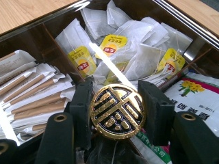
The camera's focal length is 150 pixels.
The spot at (175, 24) or the round gold-and-black knob at (118, 111), farther from camera? -> the spot at (175, 24)
The spot at (42, 111) or the spot at (218, 74), farther from camera? -> the spot at (218, 74)
The spot at (48, 81) or the spot at (174, 152), farther from camera? -> the spot at (48, 81)
The spot at (163, 44) or the spot at (165, 128), farther from camera? -> the spot at (163, 44)
